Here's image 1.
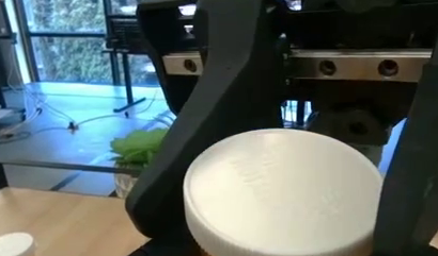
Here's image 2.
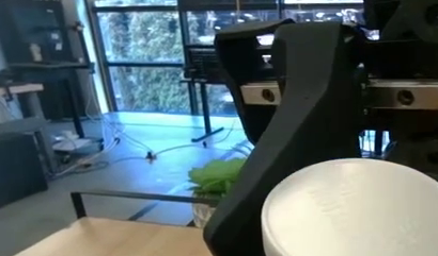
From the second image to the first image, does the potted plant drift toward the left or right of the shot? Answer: left
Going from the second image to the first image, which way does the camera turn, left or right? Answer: right
